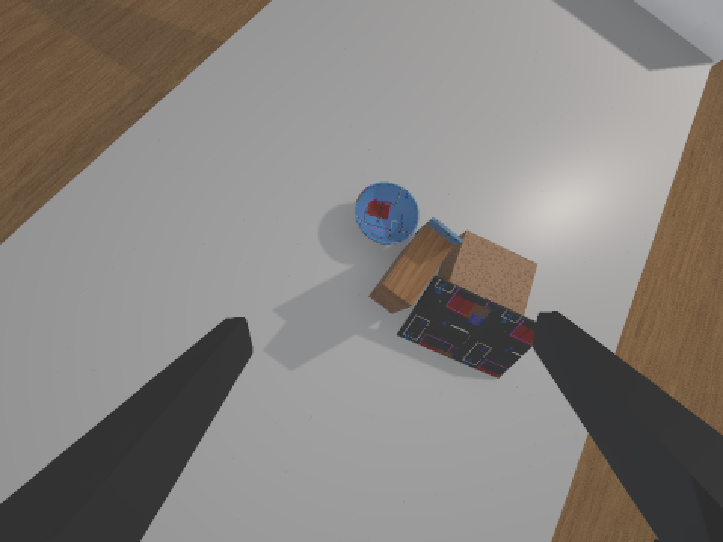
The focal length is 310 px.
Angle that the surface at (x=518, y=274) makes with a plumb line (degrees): 90
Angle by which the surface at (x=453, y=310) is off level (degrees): 49
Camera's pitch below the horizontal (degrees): 76
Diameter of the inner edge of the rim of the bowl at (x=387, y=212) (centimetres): 9.2
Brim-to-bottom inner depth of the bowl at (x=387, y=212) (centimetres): 3.7
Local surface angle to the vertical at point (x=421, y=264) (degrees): 90
